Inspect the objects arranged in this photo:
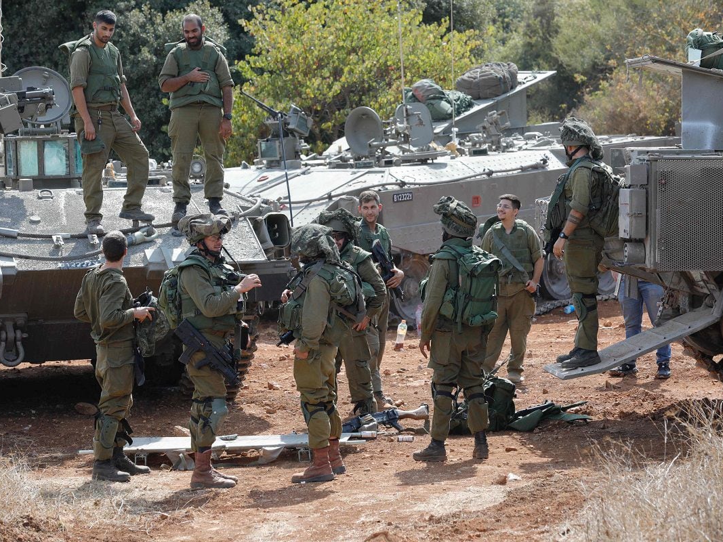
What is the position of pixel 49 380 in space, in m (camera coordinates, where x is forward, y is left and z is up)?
(21.26, 3.03, -1.06)

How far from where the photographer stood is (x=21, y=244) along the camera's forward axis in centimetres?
1648

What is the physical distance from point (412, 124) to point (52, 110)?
8.39 metres

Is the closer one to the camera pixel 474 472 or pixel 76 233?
pixel 474 472

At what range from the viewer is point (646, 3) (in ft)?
180

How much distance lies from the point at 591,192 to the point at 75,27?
128 ft

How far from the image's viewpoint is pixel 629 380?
19484 mm

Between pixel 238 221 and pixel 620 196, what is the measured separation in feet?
16.7

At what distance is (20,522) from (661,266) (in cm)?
452

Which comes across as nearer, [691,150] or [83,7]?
[691,150]

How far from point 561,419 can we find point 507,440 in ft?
3.06

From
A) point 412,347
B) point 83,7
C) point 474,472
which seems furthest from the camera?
point 83,7

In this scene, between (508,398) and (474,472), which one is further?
(508,398)

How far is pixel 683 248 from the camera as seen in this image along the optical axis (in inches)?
527

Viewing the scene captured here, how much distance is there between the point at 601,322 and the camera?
27144mm

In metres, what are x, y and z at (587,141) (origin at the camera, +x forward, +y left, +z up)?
(14.79, -1.53, 0.88)

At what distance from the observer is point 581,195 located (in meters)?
14.5

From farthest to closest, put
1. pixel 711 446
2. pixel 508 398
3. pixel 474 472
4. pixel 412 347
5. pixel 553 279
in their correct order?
1. pixel 553 279
2. pixel 412 347
3. pixel 508 398
4. pixel 474 472
5. pixel 711 446

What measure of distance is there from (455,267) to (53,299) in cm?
419

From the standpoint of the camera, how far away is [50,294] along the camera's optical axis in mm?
16392

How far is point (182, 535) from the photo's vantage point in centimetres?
1114

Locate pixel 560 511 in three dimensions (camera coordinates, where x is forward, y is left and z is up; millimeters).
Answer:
(10459, -948, -1151)

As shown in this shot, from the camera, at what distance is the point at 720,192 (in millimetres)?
13319
